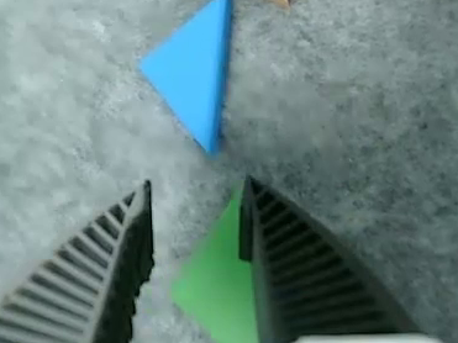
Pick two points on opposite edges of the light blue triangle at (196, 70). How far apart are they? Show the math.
Real span ≈ 2.7 cm
Edges: (141, 65), (227, 73)
Span in the image = √((227 − 141)² + (73 − 65)²) = 86 px
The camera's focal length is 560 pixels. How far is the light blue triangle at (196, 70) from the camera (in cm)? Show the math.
Depth = focal length × real span ÷ span in the image = 560 × 2.7 ÷ 86 = 17.6 cm
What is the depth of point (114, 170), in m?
0.17
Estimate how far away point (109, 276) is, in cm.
9.3
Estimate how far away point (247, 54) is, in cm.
16.6
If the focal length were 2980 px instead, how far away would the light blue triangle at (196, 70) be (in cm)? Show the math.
Depth = focal length × real span ÷ span in the image = 2980 × 2.7 ÷ 86 = 93.6 cm
